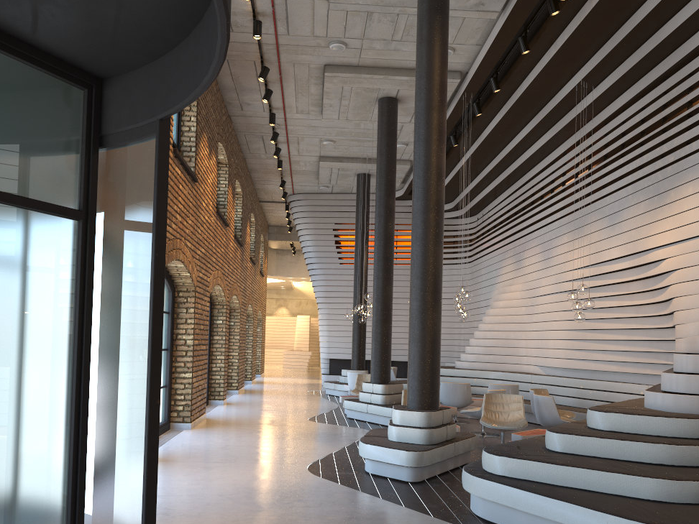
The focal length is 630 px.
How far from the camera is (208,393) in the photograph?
13.4 meters

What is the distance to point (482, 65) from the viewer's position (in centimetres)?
1056

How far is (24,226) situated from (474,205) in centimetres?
1625

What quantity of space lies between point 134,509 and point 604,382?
32.1ft

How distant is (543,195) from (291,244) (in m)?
17.5

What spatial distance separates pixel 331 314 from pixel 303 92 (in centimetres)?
939

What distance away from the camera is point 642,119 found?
31.8 feet

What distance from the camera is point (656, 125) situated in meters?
9.38

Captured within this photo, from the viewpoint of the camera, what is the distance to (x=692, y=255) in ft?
26.2

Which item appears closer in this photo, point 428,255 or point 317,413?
point 428,255

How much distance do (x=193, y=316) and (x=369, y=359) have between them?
1068 cm

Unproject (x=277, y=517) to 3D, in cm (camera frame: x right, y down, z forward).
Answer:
(-59, 209, 501)

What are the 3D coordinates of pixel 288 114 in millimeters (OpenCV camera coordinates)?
(-1266, -3042, 13535)

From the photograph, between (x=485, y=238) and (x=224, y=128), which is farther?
(x=485, y=238)

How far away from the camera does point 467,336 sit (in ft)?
62.0

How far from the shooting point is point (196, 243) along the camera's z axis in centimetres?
1008

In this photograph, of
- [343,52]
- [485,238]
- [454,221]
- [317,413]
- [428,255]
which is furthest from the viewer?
[454,221]

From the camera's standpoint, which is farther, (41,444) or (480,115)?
(480,115)

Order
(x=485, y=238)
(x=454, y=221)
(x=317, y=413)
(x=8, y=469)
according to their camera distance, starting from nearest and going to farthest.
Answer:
(x=8, y=469)
(x=317, y=413)
(x=485, y=238)
(x=454, y=221)

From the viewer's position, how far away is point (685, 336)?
25.0 ft

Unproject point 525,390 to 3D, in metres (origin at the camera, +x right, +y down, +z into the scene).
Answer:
(3.59, 2.63, 12.80)

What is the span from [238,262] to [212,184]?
4460 millimetres

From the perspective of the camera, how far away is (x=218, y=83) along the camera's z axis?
12036 millimetres
